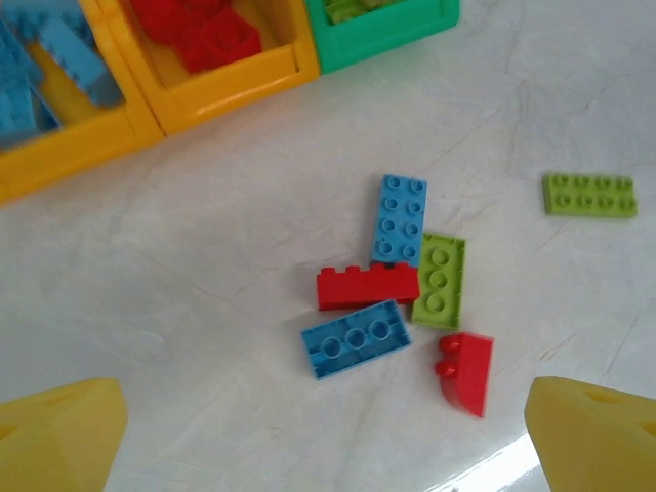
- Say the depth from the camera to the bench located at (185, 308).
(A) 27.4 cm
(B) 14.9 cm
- A
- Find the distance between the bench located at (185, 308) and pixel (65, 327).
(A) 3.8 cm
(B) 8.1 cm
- B
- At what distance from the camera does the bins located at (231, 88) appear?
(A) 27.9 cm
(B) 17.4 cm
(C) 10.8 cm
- A
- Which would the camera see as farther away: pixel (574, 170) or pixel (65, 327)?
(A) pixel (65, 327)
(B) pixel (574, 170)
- B
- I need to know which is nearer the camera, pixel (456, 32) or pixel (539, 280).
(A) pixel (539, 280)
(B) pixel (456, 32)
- A
